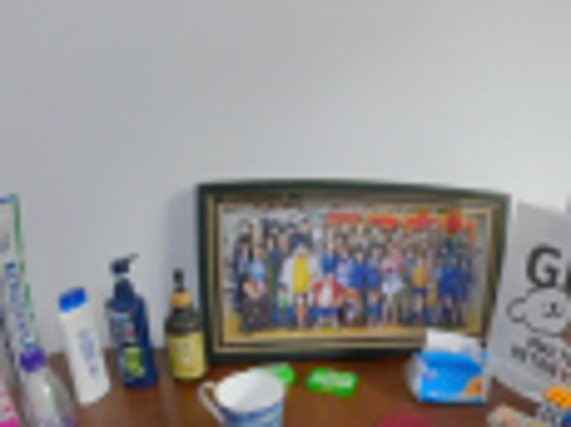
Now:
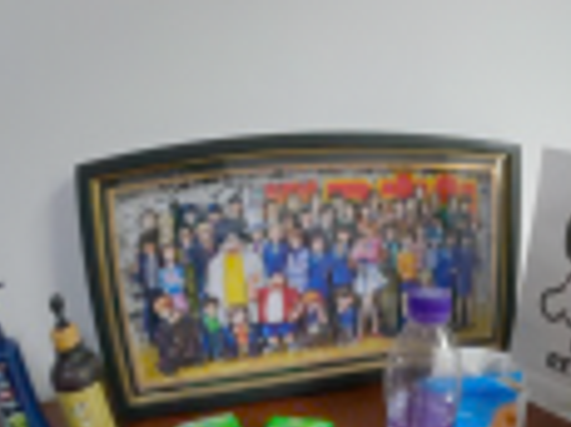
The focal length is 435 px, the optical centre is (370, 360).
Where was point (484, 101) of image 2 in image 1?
[488, 159]
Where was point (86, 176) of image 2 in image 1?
[204, 192]
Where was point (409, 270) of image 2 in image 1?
[421, 280]
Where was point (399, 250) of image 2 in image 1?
[414, 266]
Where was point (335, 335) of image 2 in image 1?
[365, 320]
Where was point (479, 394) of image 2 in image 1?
[457, 366]
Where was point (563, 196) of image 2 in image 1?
[527, 235]
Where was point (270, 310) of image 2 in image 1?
[322, 298]
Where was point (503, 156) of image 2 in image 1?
[497, 203]
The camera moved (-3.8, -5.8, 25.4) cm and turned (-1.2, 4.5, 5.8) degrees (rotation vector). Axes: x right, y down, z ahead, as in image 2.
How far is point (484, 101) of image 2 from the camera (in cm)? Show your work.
In image 1: (488, 159)
Lens distortion: too large to triangulate
Depth: about 56.4 cm
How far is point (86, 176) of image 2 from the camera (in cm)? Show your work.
In image 1: (204, 192)
Lens distortion: too large to triangulate
Depth: about 39.8 cm
